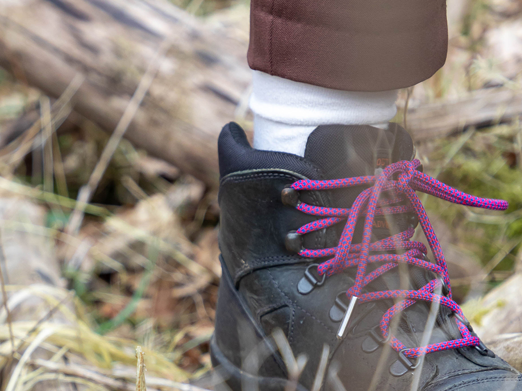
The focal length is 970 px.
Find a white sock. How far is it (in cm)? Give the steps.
Pixel: (309, 111)
Edge pixels: (253, 114), (395, 105)
Span in the image = √((395 − 253)² + (114 − 105)²) = 142 px
Actual span ≈ 9.1 cm
Distance from the camera = focal length × actual span ÷ span in the image = 970 × 9.1 ÷ 142 = 62.2 cm
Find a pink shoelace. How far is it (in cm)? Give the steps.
Pixel: (390, 246)
Edge pixels: (355, 176), (448, 348)
Span in the image = √((448 − 355)² + (348 − 176)²) = 196 px
Actual span ≈ 12.3 cm
Distance from the camera = focal length × actual span ÷ span in the image = 970 × 12.3 ÷ 196 = 60.9 cm
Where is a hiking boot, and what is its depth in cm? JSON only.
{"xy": [373, 337], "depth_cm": 59.6}
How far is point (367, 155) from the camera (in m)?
0.611
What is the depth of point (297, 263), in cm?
63.9
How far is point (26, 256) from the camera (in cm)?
100.2
